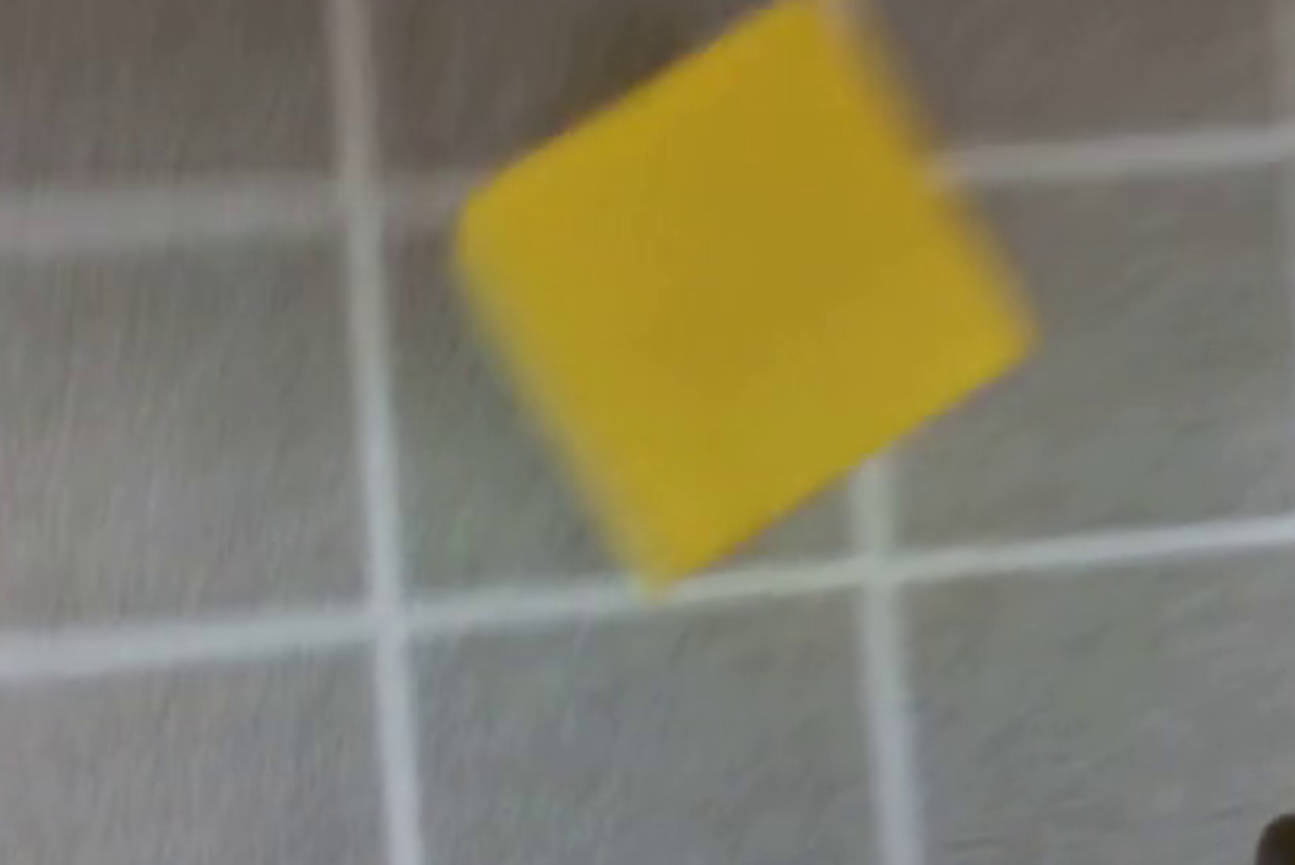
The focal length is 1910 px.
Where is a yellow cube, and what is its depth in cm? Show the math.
Location: (726, 283)
Edge pixels: (621, 102), (850, 467)
Size in pixels = √((850 − 621)² + (467 − 102)²) = 431 px
Real size ≈ 3.9 cm
Depth = focal length × real size ÷ size in pixels = 1910 × 3.9 ÷ 431 = 17.3 cm
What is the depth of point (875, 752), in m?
0.20
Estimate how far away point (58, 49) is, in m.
0.20
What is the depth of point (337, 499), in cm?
19.6
